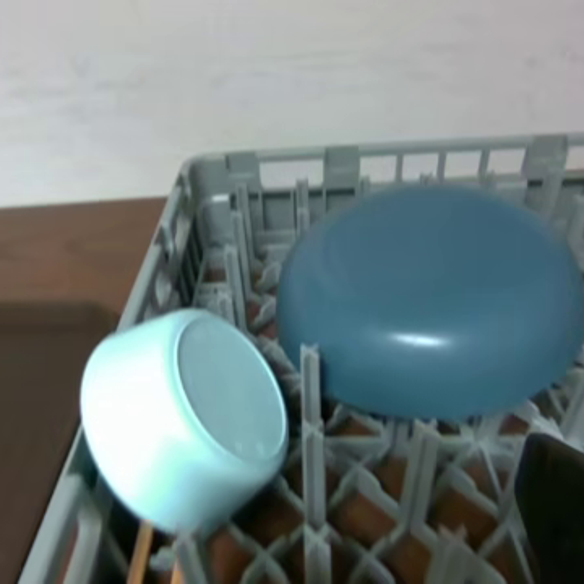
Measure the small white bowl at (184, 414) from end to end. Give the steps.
Actual span ≈ 10.2 cm
Endpoints: (147, 321), (223, 518)
Apparent span = √((223 - 147)² + (518 - 321)²) = 211 px
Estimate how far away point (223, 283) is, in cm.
49.1
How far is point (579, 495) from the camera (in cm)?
7.4
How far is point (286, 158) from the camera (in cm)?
49.3
